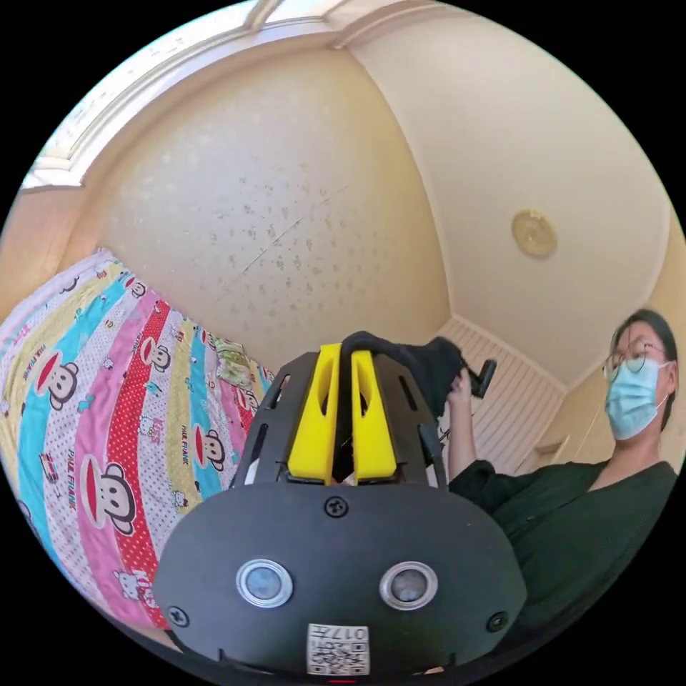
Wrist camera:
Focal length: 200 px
(1) Compute the depth of point <494, 427> in camera coordinates. Report lengths in feet. Answer in JSON.
Solution: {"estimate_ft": 7.3}
(2) Depth to point <334, 246>, please. Report lengths in feet. Answer in JSON.
Solution: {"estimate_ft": 5.3}
(3) So how far away from us is point <331, 234> in this picture, in feet? Answer in JSON.
Solution: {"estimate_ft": 5.1}
(4) Would you say point <215, 373> lies more than 8 ft from where the camera is? Answer in JSON.
Solution: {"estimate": false}
